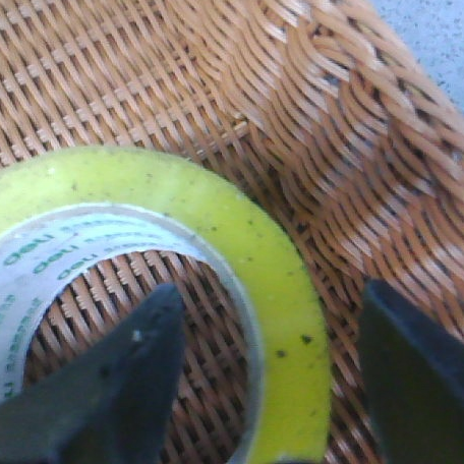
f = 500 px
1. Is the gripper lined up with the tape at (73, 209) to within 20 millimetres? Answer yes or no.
no
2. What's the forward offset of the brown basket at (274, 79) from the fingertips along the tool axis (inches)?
Close to 2.6 inches.
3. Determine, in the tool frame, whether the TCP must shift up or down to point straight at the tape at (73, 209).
The gripper should go up.
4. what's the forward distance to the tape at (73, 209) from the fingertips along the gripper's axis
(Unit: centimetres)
1.3 centimetres.
